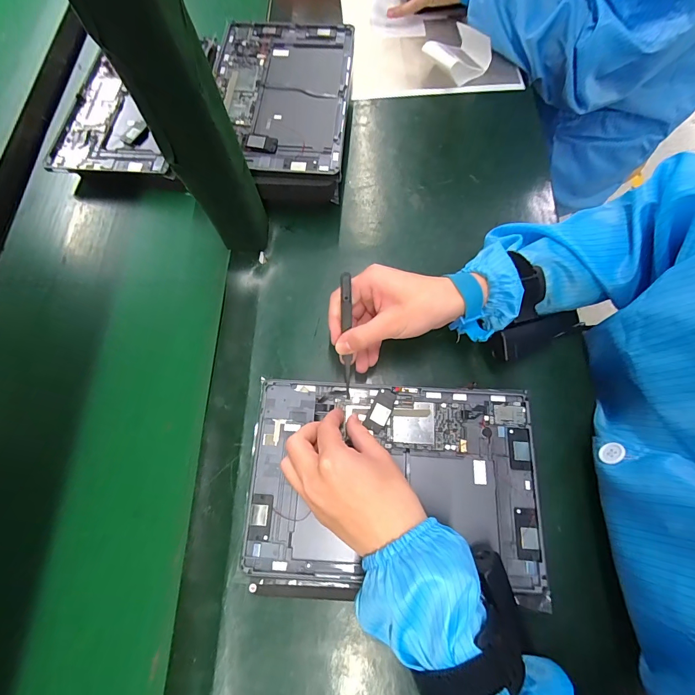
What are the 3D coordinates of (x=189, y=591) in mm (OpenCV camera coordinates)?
(-138, 213, 316)

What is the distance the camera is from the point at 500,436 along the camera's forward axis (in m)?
0.34

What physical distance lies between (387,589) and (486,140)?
0.54 m

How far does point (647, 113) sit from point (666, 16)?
0.776 ft

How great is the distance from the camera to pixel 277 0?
1.923 feet

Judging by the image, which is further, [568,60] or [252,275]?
[568,60]

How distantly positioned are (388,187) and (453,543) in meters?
0.39

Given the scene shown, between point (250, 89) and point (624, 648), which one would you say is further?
point (250, 89)

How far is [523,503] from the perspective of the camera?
1.050 ft

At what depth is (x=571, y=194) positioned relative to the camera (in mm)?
756

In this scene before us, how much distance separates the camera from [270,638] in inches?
11.91

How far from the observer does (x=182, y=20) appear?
223 mm

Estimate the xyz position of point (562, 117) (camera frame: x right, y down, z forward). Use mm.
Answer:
(380, -407, 641)

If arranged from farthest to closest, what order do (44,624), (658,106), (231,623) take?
(658,106)
(44,624)
(231,623)

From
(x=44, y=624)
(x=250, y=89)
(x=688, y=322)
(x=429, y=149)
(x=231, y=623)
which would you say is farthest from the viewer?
(x=429, y=149)

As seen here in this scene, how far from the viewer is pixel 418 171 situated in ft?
1.51

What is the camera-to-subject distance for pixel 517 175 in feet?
1.56

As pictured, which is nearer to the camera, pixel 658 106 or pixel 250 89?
pixel 250 89

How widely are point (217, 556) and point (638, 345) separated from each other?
1.304ft

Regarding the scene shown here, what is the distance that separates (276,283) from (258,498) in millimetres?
224

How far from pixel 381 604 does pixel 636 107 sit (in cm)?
83.8

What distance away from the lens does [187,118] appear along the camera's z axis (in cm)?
25.6

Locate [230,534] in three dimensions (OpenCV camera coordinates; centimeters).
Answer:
(-10.5, 16.8, 32.6)
